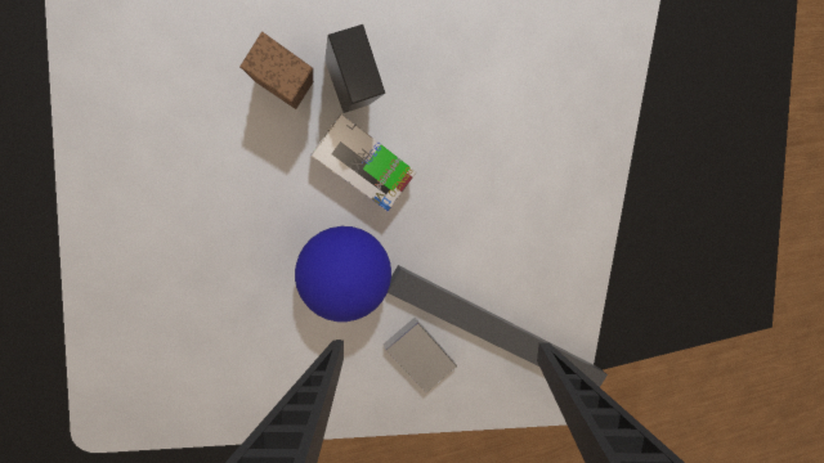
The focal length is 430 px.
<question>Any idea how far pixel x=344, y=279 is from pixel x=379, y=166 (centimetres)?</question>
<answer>8</answer>
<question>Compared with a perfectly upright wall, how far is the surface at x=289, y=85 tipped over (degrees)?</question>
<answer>90</answer>
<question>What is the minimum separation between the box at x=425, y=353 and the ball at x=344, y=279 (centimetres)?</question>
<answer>5</answer>
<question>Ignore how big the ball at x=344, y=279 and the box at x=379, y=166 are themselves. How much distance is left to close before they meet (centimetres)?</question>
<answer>2</answer>
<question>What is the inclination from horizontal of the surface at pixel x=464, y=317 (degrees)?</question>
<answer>0</answer>
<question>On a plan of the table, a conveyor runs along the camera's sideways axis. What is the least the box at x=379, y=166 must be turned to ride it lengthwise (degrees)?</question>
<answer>37</answer>
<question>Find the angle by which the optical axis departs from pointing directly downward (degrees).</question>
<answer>17</answer>
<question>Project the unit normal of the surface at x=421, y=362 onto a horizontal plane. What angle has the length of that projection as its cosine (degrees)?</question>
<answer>90</answer>
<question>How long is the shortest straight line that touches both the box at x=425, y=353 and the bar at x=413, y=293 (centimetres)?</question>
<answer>1</answer>
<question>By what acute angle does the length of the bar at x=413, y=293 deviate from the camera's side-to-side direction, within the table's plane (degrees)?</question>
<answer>30</answer>
